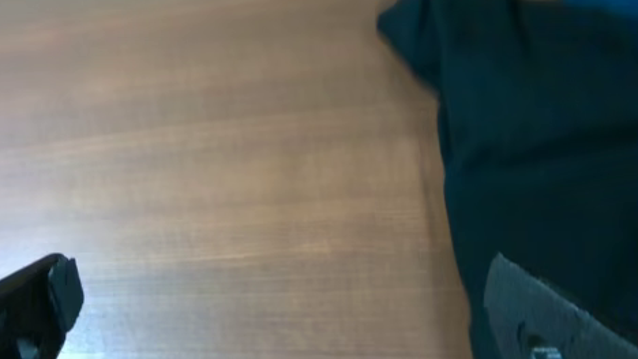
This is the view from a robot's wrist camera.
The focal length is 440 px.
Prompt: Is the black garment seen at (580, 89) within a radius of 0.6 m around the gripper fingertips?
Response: Yes.

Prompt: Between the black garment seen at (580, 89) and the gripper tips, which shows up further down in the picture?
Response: The gripper tips.

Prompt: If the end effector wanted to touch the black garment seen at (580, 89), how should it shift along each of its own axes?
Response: Right: 0.225 m, down: 0.051 m, forward: 0.243 m.

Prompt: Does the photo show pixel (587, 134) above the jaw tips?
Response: Yes.

